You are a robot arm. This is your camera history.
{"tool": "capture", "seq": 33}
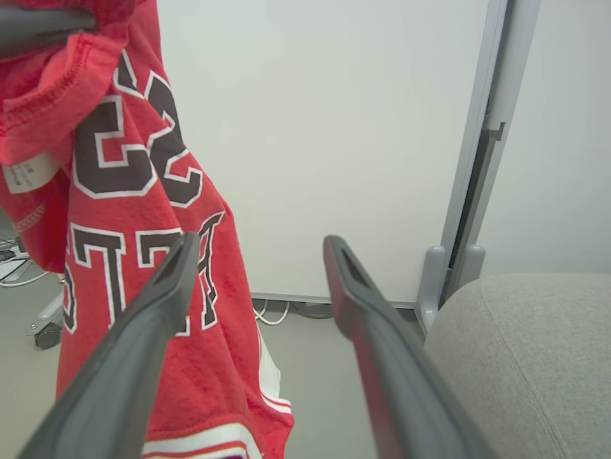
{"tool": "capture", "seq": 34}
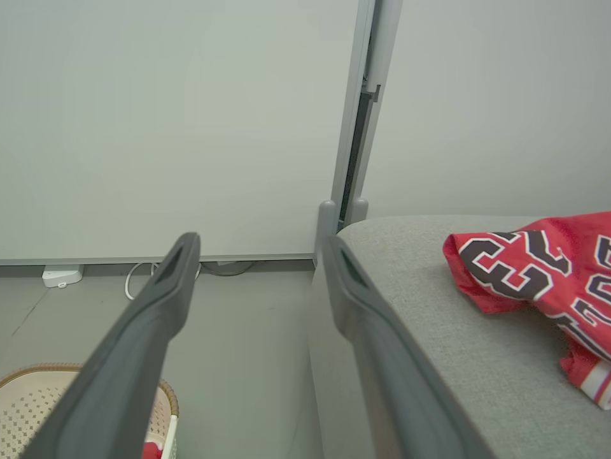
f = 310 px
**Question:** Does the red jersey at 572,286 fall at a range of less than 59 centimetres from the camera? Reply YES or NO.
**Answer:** YES

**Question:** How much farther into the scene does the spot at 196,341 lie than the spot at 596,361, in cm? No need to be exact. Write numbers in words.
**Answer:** forty-two centimetres

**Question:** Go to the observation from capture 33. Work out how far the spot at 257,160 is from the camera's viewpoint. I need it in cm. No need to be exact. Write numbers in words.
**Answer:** sixty-five centimetres

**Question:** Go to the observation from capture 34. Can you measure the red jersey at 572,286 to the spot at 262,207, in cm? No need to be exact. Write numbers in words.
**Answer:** fifty-eight centimetres

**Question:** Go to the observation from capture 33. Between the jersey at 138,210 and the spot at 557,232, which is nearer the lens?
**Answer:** the jersey at 138,210

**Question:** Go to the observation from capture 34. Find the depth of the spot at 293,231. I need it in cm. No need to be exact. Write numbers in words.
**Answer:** eighty centimetres

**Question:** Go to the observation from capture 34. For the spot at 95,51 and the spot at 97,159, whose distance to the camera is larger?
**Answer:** the spot at 97,159

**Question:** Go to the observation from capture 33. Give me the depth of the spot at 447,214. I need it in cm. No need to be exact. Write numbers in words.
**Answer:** sixty-nine centimetres

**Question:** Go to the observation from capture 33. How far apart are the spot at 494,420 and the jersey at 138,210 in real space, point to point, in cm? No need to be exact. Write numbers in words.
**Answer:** thirty-seven centimetres

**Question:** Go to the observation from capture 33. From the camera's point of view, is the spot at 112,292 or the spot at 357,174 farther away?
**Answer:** the spot at 357,174

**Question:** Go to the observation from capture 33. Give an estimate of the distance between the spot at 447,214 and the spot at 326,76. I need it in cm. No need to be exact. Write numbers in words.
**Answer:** thirty-seven centimetres

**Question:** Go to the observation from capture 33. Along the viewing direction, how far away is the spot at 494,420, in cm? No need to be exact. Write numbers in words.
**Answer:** thirty-one centimetres

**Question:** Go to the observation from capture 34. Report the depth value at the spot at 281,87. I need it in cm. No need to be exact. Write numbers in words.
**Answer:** sixty centimetres

